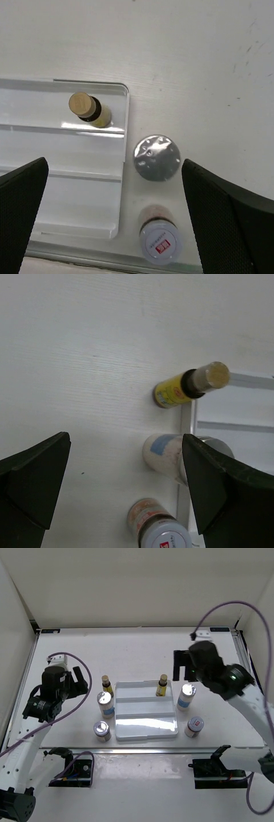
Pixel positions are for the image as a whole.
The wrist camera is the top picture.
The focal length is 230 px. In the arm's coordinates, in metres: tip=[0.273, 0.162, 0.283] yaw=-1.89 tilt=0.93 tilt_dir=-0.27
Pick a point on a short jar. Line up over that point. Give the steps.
Short jar: at (158, 242)
Spot straight below the gripper: (131, 154)
Offset right in the picture ≈ 0.042 m
Offset up in the picture ≈ -0.125 m
Picture right, in the arm's axes = (cos(yaw), sin(yaw)) = (cos(-1.89), sin(-1.89)) = (-0.314, -0.949)
Picture up, in the arm's axes = (-sin(yaw), cos(yaw)) = (0.949, -0.314)
Move = offset right · picture right + offset up · picture up = 0.042 · (-0.314, -0.949) + (-0.125) · (0.949, -0.314) = (-0.132, -0.001) m
New position = tip + move = (0.273, 0.162) + (-0.132, -0.001) = (0.141, 0.161) m
Distance to move = √((-0.132)² + (-0.001)²) = 0.132 m
Lined up before the move (within 0.02 m)? 0.132 ≥ 0.02, so no
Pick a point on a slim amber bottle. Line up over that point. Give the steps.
Slim amber bottle: at (88, 108)
Spot straight below the gripper: (131, 154)
Offset right in the picture ≈ -0.044 m
Offset up in the picture ≈ 0.057 m
Picture right, in the arm's axes = (cos(yaw), sin(yaw)) = (cos(-1.89), sin(-1.89)) = (-0.314, -0.949)
Picture up, in the arm's axes = (-sin(yaw), cos(yaw)) = (0.949, -0.314)
Move = offset right · picture right + offset up · picture up = -0.044 · (-0.314, -0.949) + 0.057 · (0.949, -0.314) = (0.068, 0.024) m
New position = tip + move = (0.273, 0.162) + (0.068, 0.024) = (0.341, 0.186) m
Distance to move = √(0.068² + 0.024²) = 0.072 m
Lined up before the move (within 0.02 m)? 0.072 ≥ 0.02, so no
